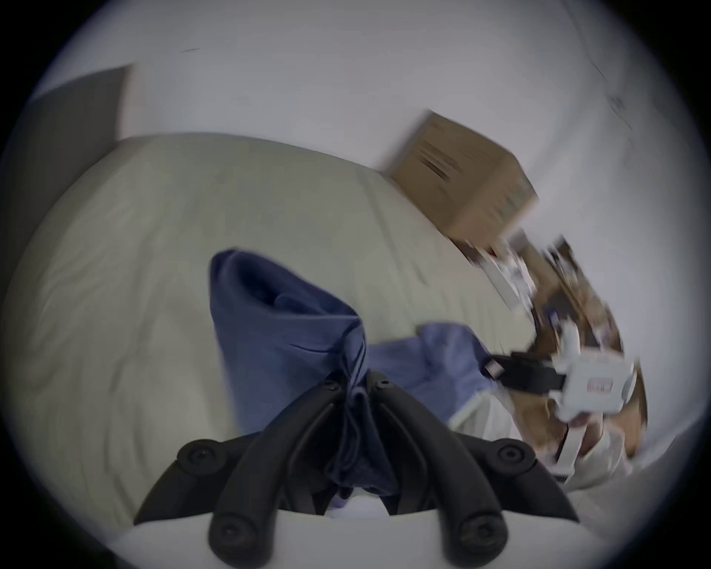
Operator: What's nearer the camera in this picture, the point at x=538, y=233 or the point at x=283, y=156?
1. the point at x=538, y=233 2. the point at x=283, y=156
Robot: 2
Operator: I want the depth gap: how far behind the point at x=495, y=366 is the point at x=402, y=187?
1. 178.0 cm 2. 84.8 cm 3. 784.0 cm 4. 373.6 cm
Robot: 2
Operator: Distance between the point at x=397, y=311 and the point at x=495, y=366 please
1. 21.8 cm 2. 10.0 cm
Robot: 1
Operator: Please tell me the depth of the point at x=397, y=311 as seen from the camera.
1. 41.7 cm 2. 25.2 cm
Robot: 1
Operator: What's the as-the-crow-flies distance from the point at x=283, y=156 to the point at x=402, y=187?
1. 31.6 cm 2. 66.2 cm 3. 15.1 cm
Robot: 2
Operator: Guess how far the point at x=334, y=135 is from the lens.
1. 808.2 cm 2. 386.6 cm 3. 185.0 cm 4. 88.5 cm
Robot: 4
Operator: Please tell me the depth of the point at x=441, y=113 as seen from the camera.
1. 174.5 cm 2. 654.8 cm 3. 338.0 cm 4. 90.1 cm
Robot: 4
